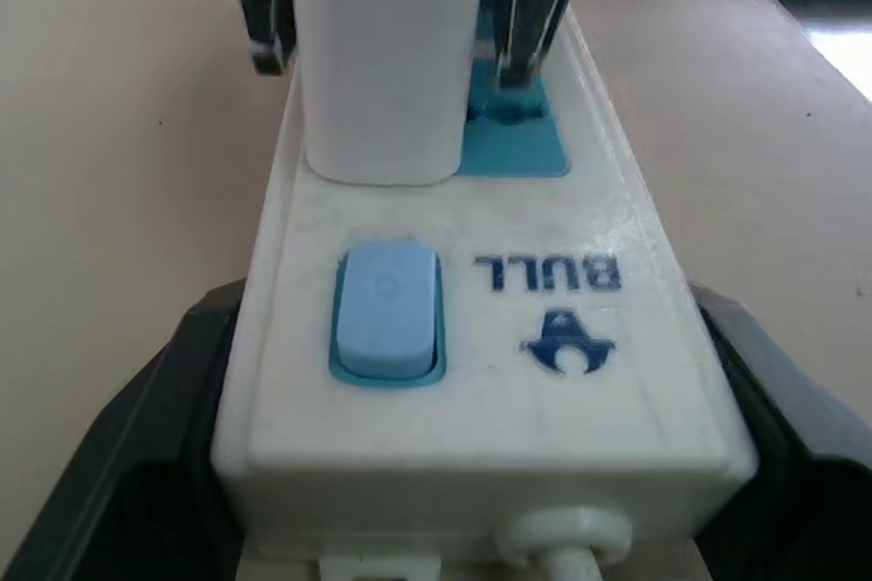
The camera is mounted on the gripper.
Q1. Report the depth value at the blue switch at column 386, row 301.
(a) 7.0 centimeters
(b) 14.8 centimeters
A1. a

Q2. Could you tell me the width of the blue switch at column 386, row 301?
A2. 1.1 centimeters

